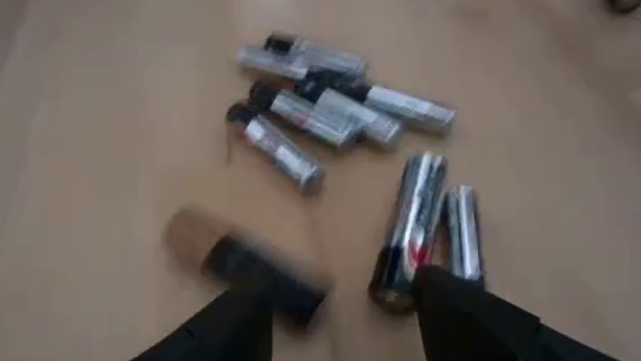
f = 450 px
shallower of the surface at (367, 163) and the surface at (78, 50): surface at (367, 163)
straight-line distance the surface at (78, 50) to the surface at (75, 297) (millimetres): 122
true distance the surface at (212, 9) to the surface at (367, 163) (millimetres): 120
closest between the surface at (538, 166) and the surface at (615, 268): surface at (615, 268)
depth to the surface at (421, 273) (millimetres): 103
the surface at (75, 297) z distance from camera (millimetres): 120
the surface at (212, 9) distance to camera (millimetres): 219
